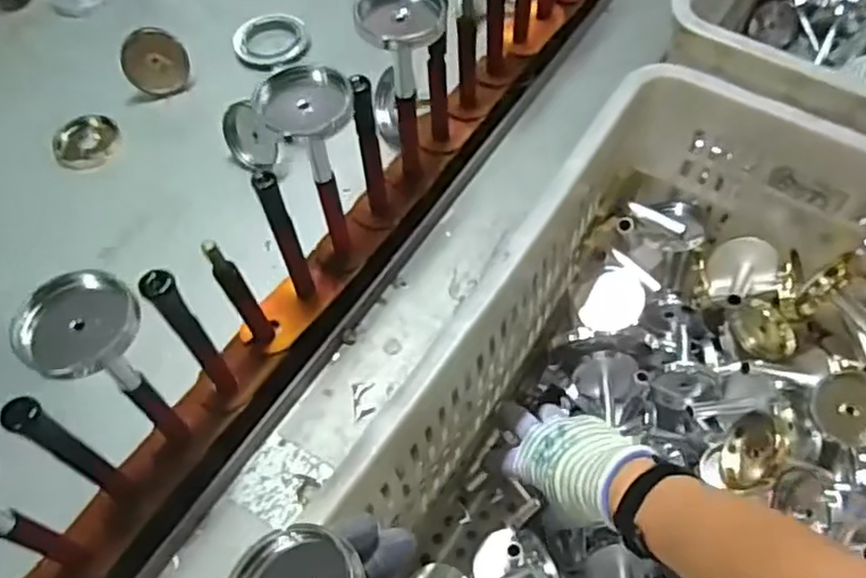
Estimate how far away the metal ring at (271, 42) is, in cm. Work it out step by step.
Endpoints: (232, 42), (310, 42)
True span ≈ 9.1 cm
Span in the image = 310 - 232 = 78 px
Focal length ≈ 700 px
Distance = focal length * true span / span in the image = 700 * 9.1 / 78 = 81.7 cm
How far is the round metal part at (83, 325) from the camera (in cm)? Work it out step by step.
Endpoints: (11, 326), (140, 326)
True span ≈ 7.3 cm
Span in the image = 140 - 11 = 129 px
Distance = focal length * true span / span in the image = 700 * 7.3 / 129 = 39.6 cm
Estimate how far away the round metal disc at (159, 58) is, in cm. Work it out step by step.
Endpoints: (155, 27), (155, 99)
True span ≈ 7.7 cm
Span in the image = 99 - 27 = 72 px
Distance = focal length * true span / span in the image = 700 * 7.7 / 72 = 74.9 cm
